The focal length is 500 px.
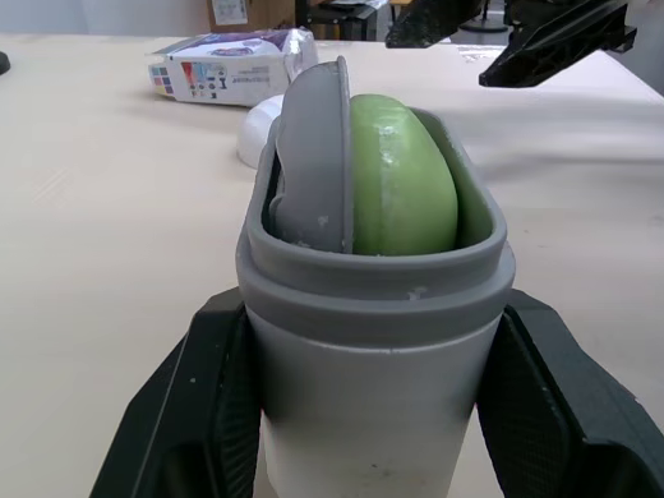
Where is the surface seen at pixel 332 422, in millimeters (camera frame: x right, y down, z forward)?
(0, 26, 74)

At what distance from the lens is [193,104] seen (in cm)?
36.0

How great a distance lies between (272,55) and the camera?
12.17 inches

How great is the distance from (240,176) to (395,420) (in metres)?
0.213

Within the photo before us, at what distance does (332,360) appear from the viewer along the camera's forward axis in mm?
67

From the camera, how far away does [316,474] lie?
0.083 m

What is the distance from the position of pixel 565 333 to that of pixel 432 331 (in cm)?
2.2

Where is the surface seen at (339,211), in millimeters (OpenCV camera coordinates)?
(1, -5, 69)

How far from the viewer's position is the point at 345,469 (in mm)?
80

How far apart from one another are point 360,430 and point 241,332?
0.023 m

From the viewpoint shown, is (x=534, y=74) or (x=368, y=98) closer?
(x=368, y=98)

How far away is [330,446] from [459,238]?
0.039 m

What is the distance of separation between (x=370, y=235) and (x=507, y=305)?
27 millimetres

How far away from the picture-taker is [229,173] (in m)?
0.271

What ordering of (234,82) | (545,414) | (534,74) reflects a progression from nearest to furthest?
(545,414) < (534,74) < (234,82)

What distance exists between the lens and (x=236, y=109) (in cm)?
34.8

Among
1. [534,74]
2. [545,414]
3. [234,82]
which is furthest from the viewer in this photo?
[234,82]

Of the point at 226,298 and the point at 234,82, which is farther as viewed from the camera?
the point at 234,82

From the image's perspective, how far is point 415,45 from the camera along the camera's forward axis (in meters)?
0.292

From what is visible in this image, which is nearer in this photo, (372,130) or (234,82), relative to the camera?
(372,130)

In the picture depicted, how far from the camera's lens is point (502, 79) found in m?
0.227

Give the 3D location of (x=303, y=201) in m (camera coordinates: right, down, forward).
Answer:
(-0.004, -0.007, 0.071)

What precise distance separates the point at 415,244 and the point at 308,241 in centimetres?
1.6
